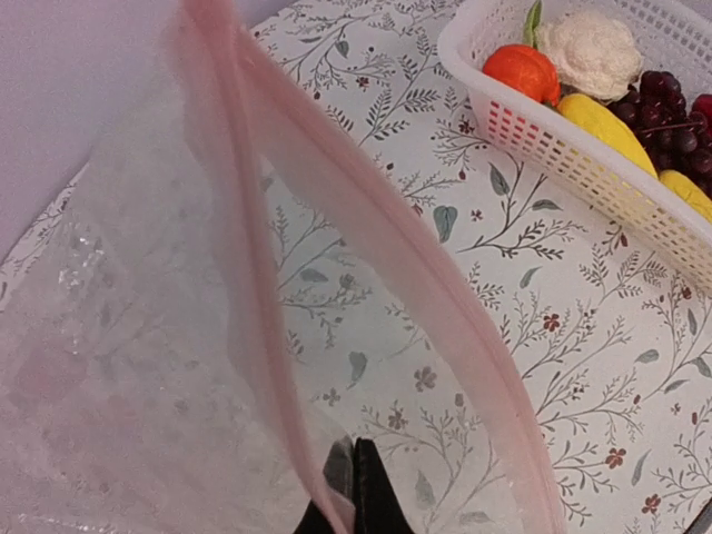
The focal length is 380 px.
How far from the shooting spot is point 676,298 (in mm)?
241

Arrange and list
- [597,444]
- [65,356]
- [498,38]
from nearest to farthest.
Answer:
[597,444], [498,38], [65,356]

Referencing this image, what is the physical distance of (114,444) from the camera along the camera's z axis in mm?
273

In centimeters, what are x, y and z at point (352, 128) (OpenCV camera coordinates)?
(0.0, -12.2, 33.1)

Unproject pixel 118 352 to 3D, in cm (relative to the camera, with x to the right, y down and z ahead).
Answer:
(-21.6, 8.3, 29.9)

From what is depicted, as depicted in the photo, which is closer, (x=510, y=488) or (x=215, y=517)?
(x=510, y=488)

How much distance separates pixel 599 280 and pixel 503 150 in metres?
0.137

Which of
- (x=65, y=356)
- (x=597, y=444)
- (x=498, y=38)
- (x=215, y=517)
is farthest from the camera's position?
(x=65, y=356)

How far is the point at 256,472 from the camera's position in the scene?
25.2cm

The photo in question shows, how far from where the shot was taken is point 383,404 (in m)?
0.257

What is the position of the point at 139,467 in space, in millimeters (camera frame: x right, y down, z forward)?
(-187, 180, 263)

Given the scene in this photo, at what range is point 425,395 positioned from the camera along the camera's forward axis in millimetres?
254

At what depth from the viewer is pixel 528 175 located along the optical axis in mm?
293

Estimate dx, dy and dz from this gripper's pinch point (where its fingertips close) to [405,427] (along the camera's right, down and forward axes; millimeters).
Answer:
(37, 65, 156)

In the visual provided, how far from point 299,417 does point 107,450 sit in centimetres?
19.8

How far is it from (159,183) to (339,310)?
231 millimetres

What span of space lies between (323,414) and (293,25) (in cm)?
42.2

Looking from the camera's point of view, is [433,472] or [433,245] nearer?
[433,472]

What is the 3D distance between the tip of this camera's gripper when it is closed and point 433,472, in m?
0.181

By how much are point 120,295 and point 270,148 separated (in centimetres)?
20.2

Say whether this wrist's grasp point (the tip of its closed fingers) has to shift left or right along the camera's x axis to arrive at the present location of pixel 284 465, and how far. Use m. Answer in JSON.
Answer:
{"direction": "left", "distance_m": 0.051}

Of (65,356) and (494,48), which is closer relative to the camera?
(494,48)

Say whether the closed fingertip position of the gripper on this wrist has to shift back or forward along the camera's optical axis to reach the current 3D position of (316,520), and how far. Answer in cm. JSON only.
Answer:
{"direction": "back", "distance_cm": 3.4}

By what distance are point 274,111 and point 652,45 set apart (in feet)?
1.572

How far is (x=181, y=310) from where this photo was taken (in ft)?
0.989

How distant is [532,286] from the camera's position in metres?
0.266

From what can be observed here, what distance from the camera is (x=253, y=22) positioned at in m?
0.411
